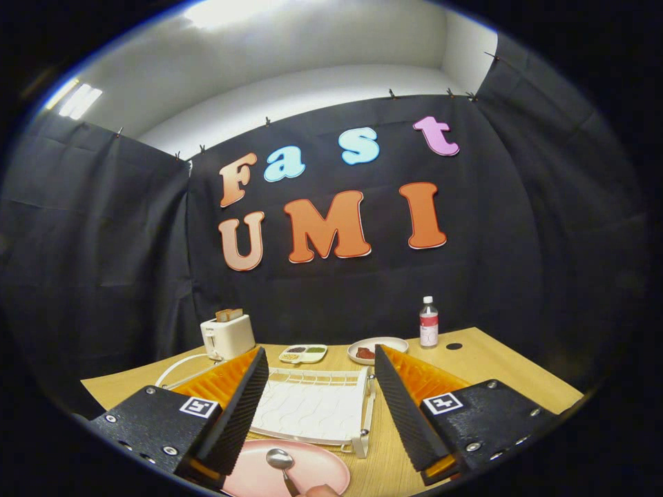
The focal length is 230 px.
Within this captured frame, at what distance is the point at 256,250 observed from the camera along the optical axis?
991 millimetres

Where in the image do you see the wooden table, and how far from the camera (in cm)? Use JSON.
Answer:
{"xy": [492, 366], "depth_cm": 36.6}

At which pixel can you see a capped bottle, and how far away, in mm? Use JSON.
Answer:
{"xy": [428, 322], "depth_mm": 595}

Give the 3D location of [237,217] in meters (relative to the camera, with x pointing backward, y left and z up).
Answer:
(-1.053, 0.467, 0.180)

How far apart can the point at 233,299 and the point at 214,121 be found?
5.223 ft

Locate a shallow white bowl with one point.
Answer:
(398, 345)

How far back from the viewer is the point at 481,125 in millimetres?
828

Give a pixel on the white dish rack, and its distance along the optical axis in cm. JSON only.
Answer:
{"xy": [312, 411], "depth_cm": 32.8}

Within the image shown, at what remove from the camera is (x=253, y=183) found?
1068 millimetres

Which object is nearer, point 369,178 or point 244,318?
point 244,318

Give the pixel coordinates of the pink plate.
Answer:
(322, 469)

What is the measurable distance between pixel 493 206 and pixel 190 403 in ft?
3.554

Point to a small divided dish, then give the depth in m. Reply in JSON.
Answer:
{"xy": [303, 354], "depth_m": 0.660}

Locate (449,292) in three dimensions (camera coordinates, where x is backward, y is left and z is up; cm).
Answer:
(-77.2, -45.8, -18.7)

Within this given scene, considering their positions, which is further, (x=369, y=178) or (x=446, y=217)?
(x=369, y=178)

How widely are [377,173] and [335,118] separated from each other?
48.5 cm

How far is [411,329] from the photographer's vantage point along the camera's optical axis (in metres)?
0.776

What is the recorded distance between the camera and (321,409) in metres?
0.331

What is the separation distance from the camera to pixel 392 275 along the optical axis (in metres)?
0.835

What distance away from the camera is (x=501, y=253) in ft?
2.423

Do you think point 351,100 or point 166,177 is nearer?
point 166,177

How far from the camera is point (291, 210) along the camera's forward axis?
3.234 feet

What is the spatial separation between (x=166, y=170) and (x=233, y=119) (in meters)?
0.712
